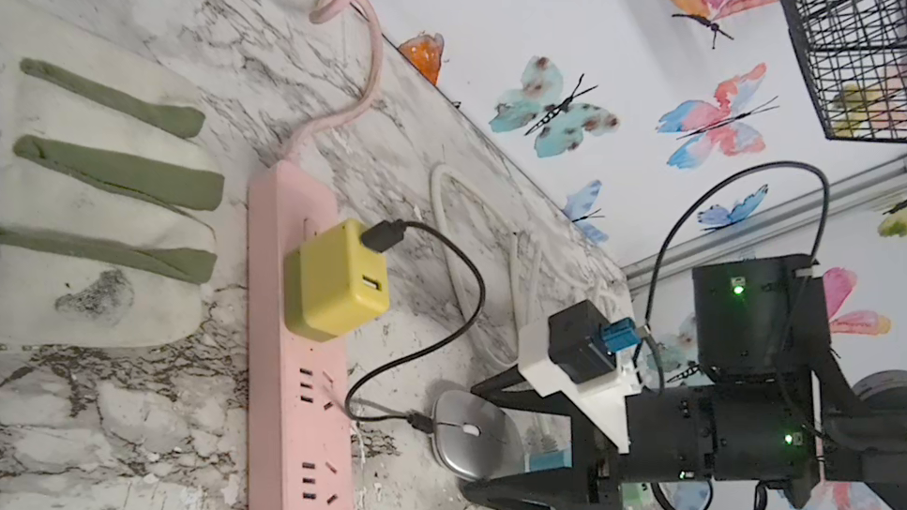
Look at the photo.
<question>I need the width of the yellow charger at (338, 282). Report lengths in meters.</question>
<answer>0.051</answer>
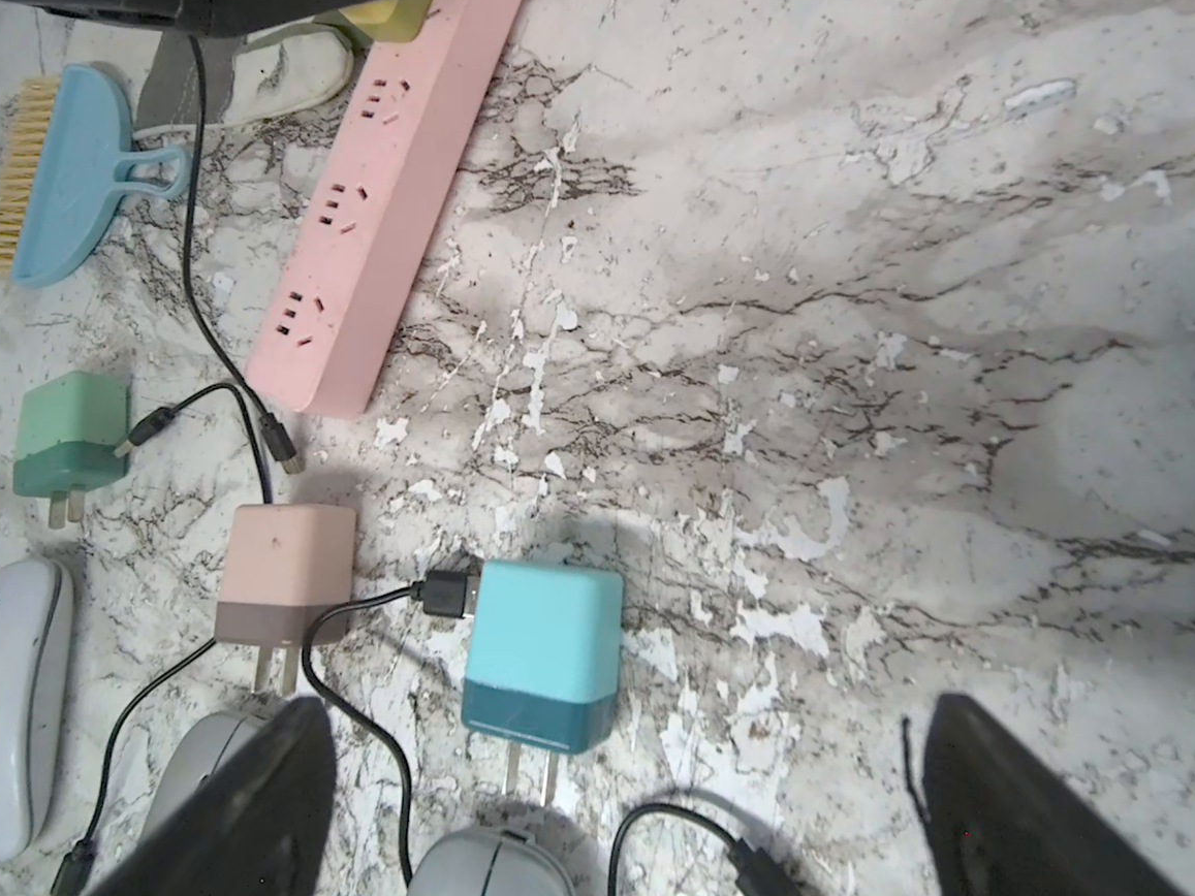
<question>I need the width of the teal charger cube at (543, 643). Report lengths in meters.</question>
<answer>0.043</answer>
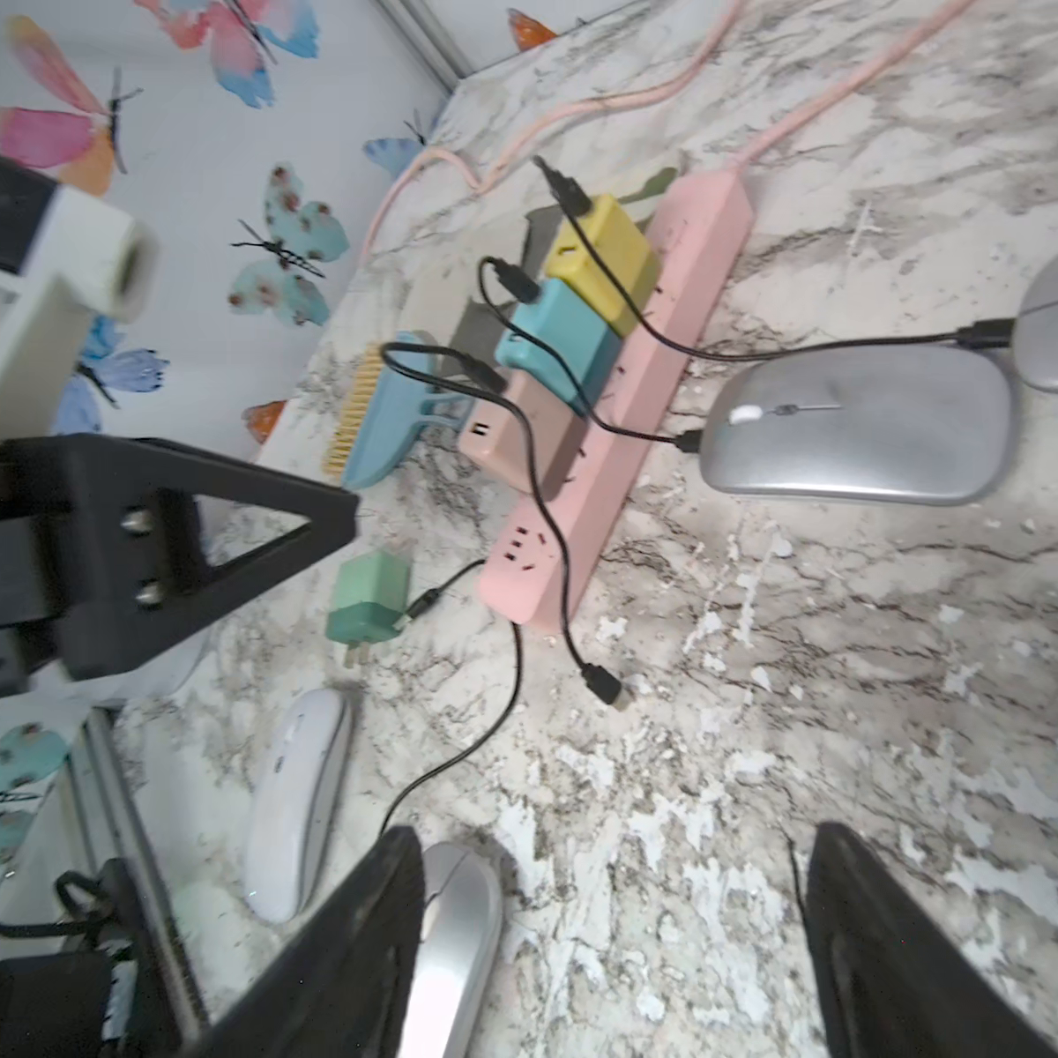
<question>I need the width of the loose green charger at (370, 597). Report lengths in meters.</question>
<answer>0.045</answer>
